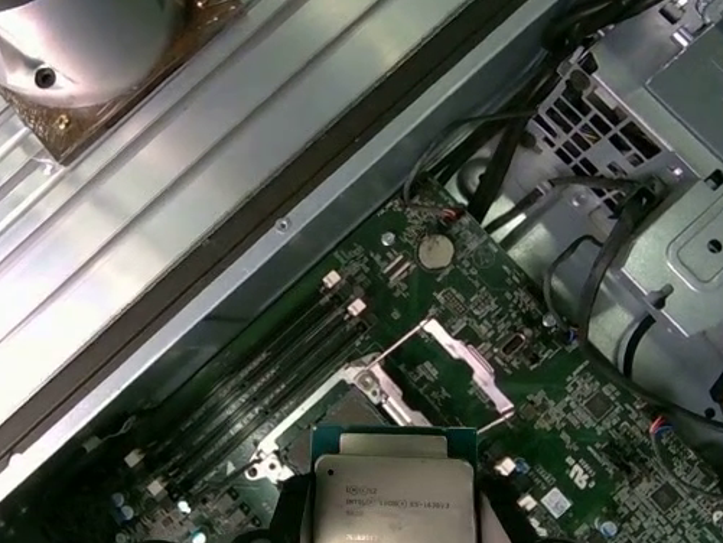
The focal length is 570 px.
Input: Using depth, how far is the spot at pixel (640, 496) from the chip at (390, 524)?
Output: 9.1 inches
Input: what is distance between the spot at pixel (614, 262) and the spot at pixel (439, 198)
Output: 4.3 inches
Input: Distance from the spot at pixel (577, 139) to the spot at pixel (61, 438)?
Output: 11.0 inches
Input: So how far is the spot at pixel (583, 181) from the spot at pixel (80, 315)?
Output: 12.4 inches
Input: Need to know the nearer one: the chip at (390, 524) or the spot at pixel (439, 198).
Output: the chip at (390, 524)
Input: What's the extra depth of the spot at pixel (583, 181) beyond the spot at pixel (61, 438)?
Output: 5.9 inches
